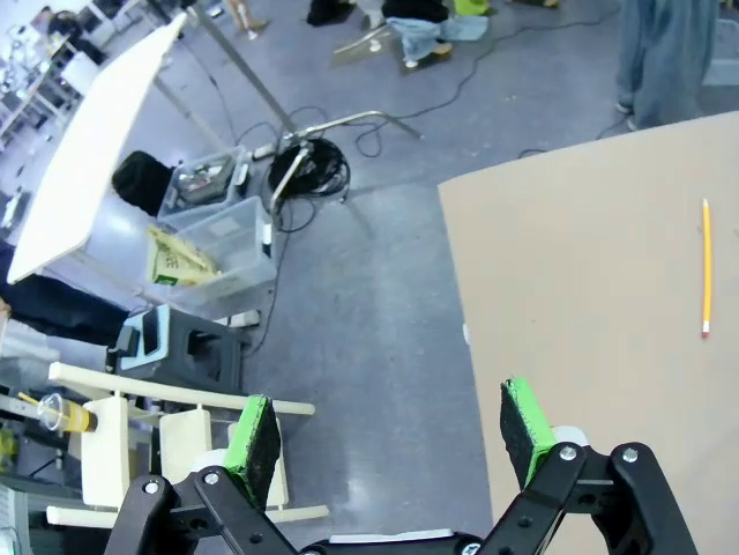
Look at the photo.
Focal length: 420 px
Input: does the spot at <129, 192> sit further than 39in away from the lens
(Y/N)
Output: Y
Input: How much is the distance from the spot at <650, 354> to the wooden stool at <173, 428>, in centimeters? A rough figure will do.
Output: 113cm
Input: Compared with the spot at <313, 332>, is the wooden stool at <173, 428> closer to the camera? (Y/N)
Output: Y
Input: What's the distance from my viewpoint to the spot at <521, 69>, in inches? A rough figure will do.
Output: 68in
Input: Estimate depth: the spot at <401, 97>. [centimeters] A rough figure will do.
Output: 194cm
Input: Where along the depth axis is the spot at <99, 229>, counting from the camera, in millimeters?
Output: 2642mm
